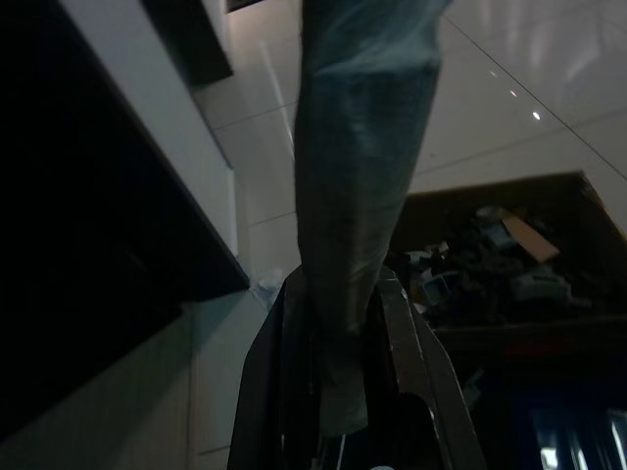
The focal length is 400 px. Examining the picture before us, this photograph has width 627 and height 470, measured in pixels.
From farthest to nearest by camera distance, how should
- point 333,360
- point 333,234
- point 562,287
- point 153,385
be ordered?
point 153,385 > point 562,287 > point 333,360 > point 333,234

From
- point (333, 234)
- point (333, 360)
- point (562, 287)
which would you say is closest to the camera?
point (333, 234)

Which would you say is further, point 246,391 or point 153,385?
point 153,385

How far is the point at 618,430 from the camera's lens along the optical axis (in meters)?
0.552

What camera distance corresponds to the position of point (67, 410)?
2.743 feet

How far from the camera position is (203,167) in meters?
0.889

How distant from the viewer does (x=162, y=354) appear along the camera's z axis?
0.849 meters

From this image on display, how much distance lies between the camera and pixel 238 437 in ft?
0.207

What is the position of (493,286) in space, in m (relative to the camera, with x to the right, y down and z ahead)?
(0.294, 0.086, 0.644)

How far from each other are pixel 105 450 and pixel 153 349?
20.8 centimetres

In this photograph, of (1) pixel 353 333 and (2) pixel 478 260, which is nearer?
(1) pixel 353 333

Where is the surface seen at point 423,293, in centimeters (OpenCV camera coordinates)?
(19.1, 10.4, 68.8)

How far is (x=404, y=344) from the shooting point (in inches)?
2.72

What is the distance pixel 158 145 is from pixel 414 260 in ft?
1.722

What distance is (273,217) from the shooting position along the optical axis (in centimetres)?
101.2

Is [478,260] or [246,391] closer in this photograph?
[246,391]

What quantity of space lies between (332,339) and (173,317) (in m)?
0.910

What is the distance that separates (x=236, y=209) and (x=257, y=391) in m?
1.013

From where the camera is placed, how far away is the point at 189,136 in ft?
2.848

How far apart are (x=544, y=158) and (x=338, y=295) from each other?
100.2 centimetres

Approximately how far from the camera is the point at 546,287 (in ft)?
2.030

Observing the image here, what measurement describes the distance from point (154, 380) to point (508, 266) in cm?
72.6

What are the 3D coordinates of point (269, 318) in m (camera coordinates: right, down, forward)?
(-0.009, 0.017, 0.077)
